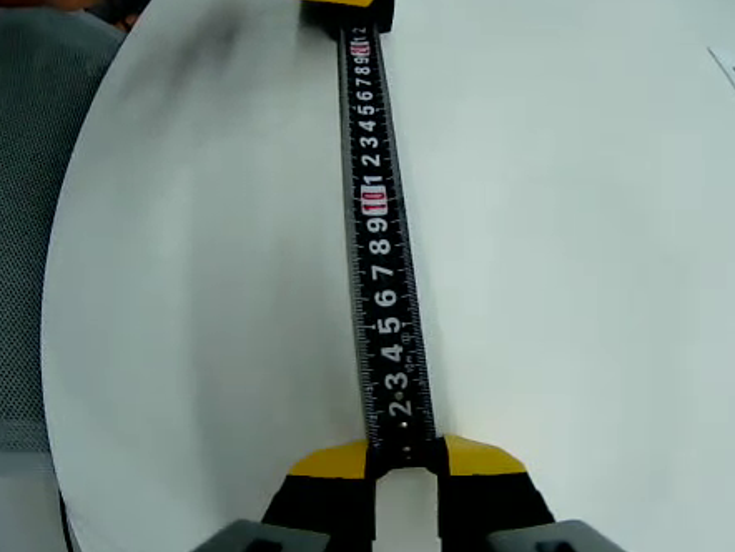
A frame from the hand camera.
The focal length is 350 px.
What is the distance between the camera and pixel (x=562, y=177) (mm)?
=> 142 millimeters
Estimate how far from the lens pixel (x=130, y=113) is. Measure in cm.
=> 20.8 centimeters
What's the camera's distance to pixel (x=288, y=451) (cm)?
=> 13.2 centimeters
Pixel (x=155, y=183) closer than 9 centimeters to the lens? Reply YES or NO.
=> NO
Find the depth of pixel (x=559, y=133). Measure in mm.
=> 148 millimeters
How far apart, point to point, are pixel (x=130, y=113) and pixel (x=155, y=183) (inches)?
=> 3.7 inches
